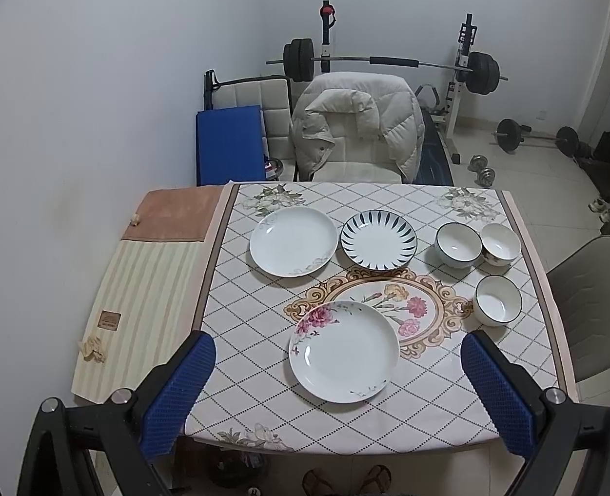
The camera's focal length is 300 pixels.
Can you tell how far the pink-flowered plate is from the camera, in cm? 52.9
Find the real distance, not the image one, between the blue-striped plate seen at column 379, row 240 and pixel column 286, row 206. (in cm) 26.1
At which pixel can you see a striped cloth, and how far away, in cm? column 140, row 303, 63.7 cm
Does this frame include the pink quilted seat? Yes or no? No
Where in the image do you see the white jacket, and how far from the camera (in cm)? column 360, row 128, 118.2 cm
